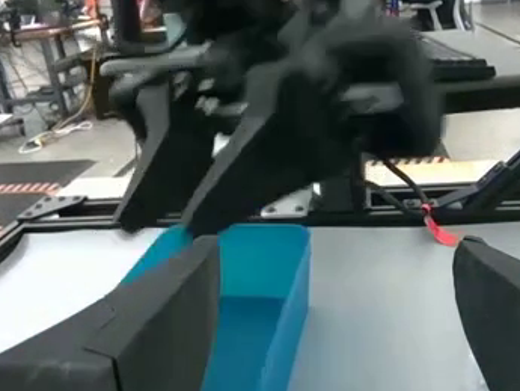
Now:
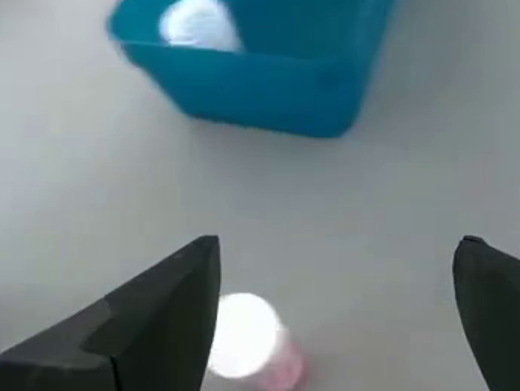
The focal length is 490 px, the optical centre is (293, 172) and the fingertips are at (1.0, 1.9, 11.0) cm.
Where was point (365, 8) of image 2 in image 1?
[269, 359]
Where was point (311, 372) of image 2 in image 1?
out of view
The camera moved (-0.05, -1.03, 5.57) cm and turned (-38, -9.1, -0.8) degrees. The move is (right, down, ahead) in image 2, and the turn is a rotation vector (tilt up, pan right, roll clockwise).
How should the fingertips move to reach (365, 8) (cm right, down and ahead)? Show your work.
Match in image 1: (269, 359)
Lens distortion: small
Without the rotation = (269, 359) rotated by (38, 9.1, 0.8) degrees = (349, 21)
Disparity in x = 349 - 365 = -16 px
Pixels from centre = 349 - 293 = 56 px
Depth = (focal length * move right - pixels from centre * move ahead) / disparity = (490 * (-0.05) - 56 * 5.57) / (-16) = (-24.5 - 311.92) / (-16) = -336.42 / (-16) = 21.0 cm
Right of the camera = (x - centre x) * depth / focal length = (365 - 293) * 21.0 / 490 = 3.1 cm
Down from the camera = (y - centre y) * depth / focal length = (8 - 172) * 21.0 / 490 = -7.0 cm
Offset = (right, down, depth) - fingertips = (3.1, -7.0, 21.0) - (1.0, 1.9, 11.0) = (2.1, -8.9, 10.0) cm
Is that point where the fingertips would close? no
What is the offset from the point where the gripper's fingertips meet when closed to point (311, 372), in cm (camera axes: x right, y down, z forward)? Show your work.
Match in image 1: out of view, so can't triangulate
Estimated depth ≈ 19.4 cm
Right of the camera = (x - centre x) * depth / focal length = (311 - 293) * 19.4 / 490 = 0.7 cm
Down from the camera = (y - centre y) * depth / focal length = (372 - 172) * 19.4 / 490 = 7.9 cm
Offset = (right, down, depth) - fingertips = (0.7, 7.9, 19.4) - (1.0, 1.9, 11.0) = (-0.3, 6.0, 8.4) cm
Is that point where the fingertips would close? no
